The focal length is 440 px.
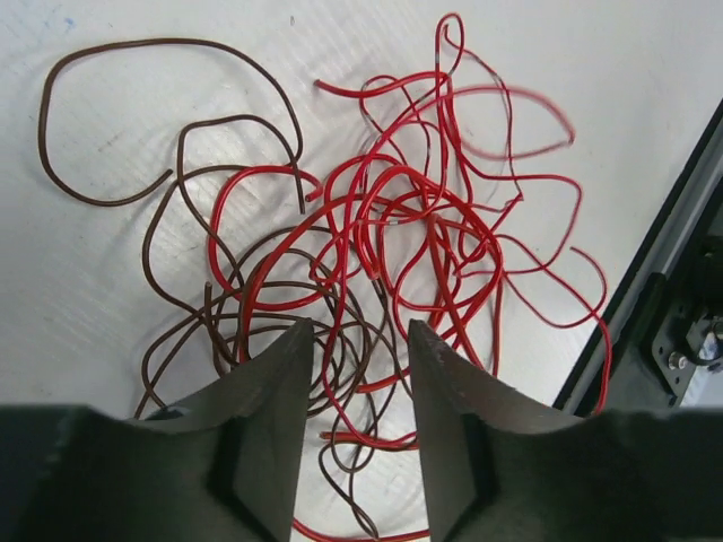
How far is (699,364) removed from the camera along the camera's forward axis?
1.207ft

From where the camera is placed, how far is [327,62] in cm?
18.5

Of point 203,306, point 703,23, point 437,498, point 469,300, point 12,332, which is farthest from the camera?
point 703,23

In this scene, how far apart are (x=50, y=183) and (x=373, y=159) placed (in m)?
0.12

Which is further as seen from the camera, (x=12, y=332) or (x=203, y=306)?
(x=203, y=306)

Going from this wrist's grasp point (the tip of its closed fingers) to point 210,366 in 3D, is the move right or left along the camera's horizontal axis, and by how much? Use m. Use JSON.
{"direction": "left", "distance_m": 0.057}

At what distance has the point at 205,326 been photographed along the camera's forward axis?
0.548 ft

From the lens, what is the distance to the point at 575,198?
10.99 inches

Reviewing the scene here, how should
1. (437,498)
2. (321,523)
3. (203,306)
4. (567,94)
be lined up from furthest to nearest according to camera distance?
(567,94) > (321,523) > (203,306) > (437,498)

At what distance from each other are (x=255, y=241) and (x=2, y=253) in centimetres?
7.9

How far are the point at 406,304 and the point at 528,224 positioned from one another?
98 mm

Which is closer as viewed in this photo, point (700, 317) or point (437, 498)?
point (437, 498)

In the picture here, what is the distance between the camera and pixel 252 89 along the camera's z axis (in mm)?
170

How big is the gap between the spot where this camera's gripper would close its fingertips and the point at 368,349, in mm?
54

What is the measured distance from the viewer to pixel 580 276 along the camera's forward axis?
0.29 meters

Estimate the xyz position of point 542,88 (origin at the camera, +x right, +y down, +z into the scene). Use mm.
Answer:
(104, -110, 256)

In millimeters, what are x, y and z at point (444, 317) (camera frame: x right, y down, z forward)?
(41, 20, 227)

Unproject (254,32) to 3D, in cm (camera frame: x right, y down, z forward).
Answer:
(-4.2, -9.5, 16.9)

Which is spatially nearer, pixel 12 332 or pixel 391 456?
pixel 12 332

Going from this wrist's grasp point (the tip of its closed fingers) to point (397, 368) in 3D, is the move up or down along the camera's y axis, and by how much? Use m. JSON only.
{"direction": "down", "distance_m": 0.025}

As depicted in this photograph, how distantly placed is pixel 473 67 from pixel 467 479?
21.9 centimetres

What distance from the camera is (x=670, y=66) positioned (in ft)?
1.08

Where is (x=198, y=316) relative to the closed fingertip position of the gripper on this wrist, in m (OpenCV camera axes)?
(-0.060, -0.003, 0.015)

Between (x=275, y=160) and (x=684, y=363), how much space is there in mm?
355

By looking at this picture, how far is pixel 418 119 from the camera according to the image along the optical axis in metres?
0.21

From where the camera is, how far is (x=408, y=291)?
0.21m

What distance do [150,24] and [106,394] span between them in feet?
0.42
